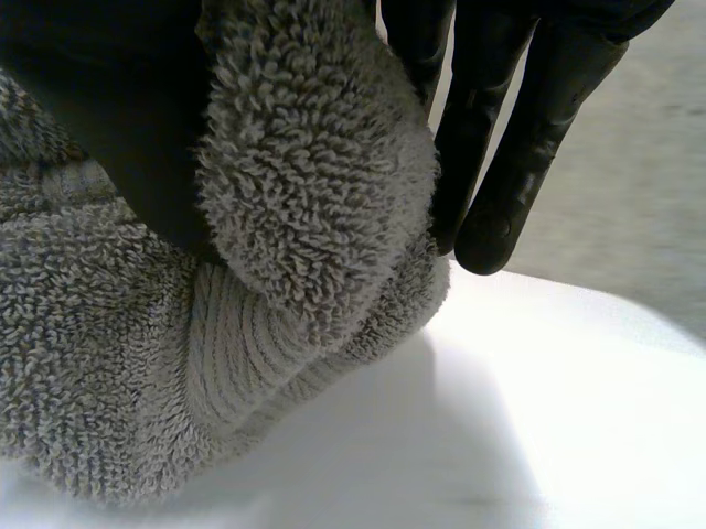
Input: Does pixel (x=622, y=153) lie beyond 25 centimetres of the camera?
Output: yes
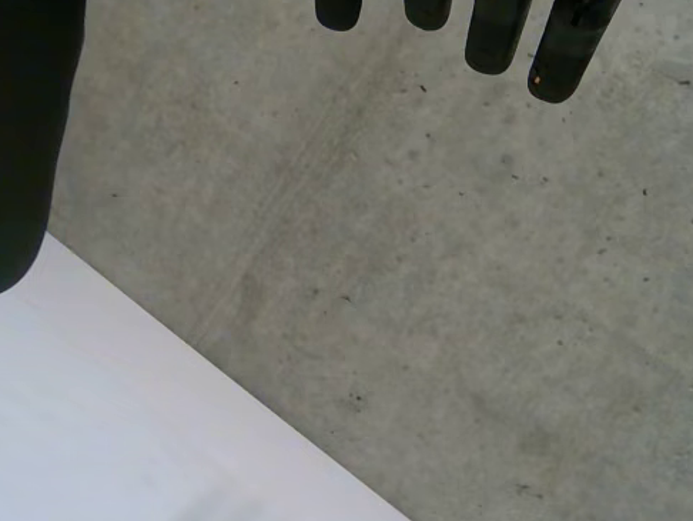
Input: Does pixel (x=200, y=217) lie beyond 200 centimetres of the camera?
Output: no
